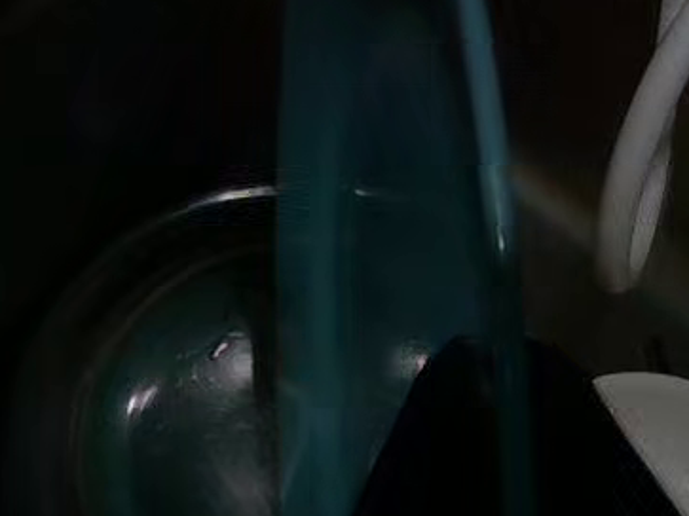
| line length pixel (131, 348) to pixel (312, 171) (centimeters) | 9 |
| pixel (667, 387) or pixel (610, 188) in front | pixel (610, 188) |
| pixel (686, 391) or pixel (312, 171) farther away | pixel (686, 391) |
